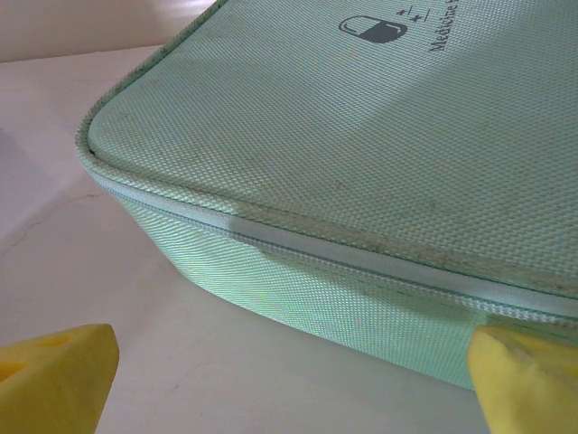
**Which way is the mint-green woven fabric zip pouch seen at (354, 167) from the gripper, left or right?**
right

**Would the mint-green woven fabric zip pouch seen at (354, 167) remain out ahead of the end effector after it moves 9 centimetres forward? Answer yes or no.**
No.

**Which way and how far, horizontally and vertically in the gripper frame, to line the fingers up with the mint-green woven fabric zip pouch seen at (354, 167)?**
Right 1.9 centimetres, up 3.6 centimetres.

